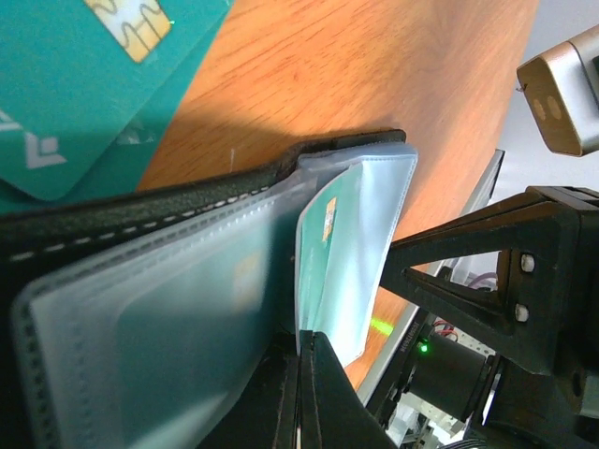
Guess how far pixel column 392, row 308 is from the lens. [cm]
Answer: 26.4 centimetres
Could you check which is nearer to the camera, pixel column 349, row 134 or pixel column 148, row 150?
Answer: pixel column 148, row 150
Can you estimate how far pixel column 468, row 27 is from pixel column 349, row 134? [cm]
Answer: 11.7 centimetres
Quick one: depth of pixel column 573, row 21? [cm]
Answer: 35.6 centimetres
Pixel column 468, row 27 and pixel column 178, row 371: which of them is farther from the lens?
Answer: pixel column 468, row 27
